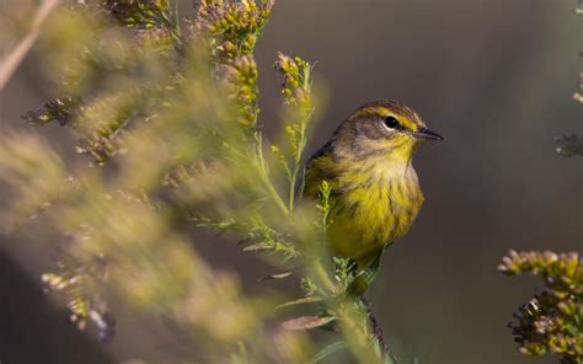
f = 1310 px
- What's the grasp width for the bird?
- 4.1 cm.
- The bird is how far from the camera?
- 45.2 cm.
